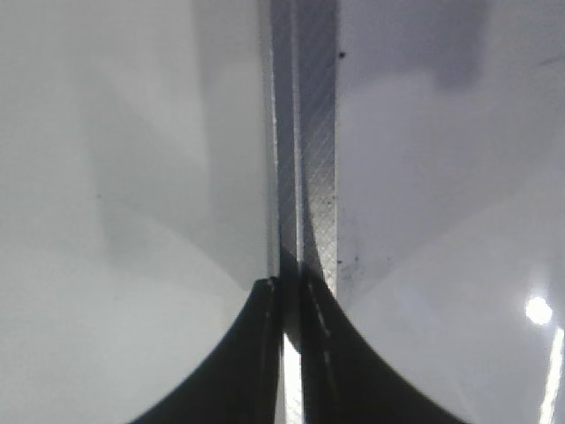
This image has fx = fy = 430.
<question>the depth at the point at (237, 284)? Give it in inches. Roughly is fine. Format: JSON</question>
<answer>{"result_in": 6}</answer>
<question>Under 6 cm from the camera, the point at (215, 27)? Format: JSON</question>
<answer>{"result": false}</answer>
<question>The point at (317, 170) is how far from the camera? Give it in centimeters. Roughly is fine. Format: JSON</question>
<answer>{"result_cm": 13}</answer>
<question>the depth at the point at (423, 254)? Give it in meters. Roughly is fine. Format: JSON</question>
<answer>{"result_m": 0.14}</answer>
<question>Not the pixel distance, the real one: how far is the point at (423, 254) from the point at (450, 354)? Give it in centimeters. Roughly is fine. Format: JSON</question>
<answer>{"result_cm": 4}</answer>
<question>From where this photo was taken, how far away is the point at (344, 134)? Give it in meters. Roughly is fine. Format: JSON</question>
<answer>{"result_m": 0.13}</answer>
